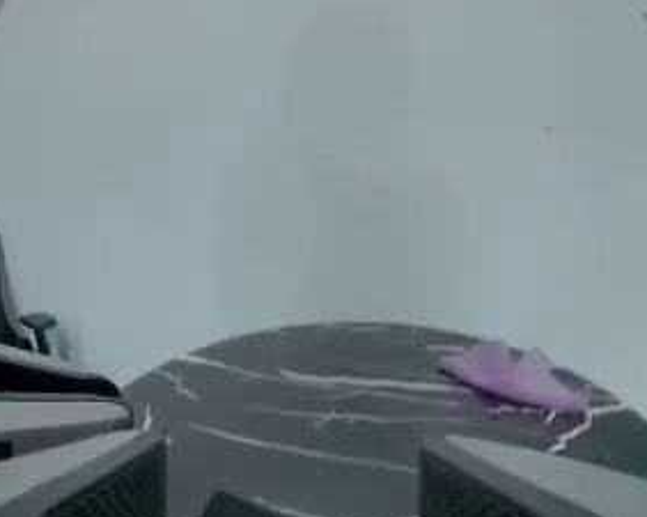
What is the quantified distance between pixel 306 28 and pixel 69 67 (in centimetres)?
77.3

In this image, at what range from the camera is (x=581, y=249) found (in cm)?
65.8

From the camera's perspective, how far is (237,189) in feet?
2.638

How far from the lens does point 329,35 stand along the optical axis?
27.14 inches

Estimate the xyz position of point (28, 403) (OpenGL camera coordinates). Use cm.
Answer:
(-10.4, -5.2, -9.3)

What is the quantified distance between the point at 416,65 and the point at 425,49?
4.0 centimetres

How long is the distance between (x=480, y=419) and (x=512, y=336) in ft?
1.148

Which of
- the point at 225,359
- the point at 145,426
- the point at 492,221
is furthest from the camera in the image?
the point at 492,221

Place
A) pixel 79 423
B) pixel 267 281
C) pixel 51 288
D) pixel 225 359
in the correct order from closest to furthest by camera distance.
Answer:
pixel 79 423 → pixel 225 359 → pixel 267 281 → pixel 51 288

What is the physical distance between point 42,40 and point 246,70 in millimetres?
835

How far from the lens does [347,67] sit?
69.8 cm

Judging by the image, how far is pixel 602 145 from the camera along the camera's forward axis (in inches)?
24.03

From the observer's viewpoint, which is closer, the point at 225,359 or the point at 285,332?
the point at 225,359

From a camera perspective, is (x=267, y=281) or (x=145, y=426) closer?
(x=145, y=426)

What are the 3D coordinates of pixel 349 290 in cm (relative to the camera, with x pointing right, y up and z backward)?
(6.1, -7.3, -78.8)

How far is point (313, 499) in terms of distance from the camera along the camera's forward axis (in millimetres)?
312

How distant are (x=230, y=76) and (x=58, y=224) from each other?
76.7 cm

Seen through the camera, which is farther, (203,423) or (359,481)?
(203,423)

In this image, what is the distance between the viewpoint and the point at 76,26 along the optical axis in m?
0.812

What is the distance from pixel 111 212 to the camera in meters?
0.903

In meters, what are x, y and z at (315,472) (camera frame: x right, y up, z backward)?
(-0.005, -0.238, -0.350)

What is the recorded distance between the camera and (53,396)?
0.104 meters

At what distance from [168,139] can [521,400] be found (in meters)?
0.937
